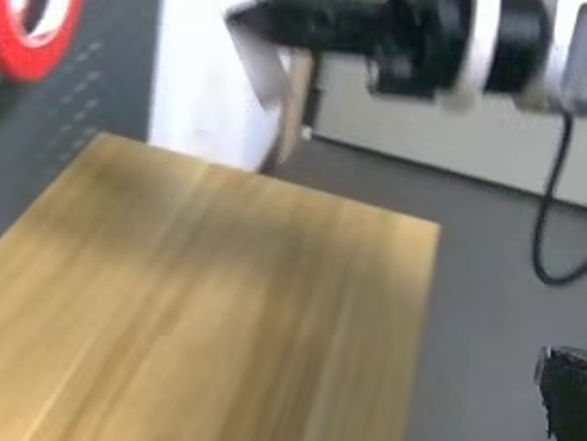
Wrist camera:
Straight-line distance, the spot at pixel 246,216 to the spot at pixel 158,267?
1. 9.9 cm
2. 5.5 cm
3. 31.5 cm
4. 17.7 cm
1.
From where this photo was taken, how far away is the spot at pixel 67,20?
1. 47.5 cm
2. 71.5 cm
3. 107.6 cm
1.
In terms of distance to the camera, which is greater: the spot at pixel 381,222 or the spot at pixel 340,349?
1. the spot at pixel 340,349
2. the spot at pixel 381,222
2.
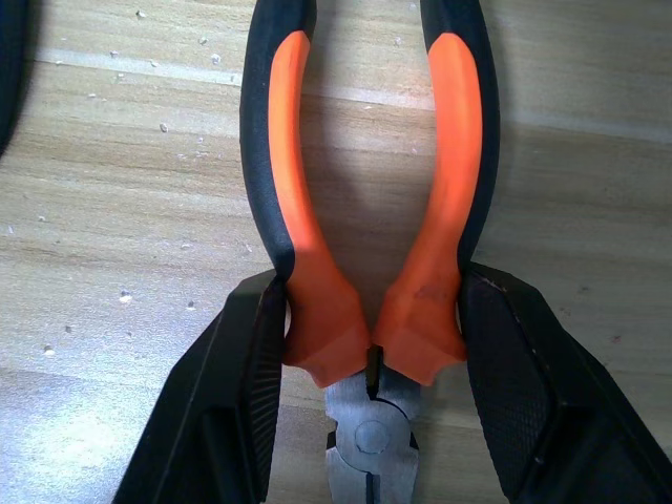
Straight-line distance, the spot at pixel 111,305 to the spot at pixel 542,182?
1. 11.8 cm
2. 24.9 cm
1.
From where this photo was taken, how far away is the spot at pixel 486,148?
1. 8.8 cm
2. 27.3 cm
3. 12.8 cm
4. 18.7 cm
1.
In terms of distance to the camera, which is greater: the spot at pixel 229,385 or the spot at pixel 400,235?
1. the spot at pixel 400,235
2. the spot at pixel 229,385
1.
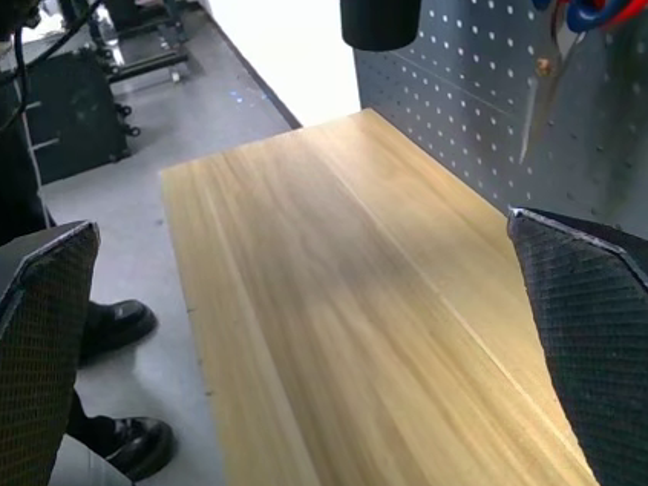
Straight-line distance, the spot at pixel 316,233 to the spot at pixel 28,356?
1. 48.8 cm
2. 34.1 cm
1.
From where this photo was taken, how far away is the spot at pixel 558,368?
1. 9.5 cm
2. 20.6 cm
1.
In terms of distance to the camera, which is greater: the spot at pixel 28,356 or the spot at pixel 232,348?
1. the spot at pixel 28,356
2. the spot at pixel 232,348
2.
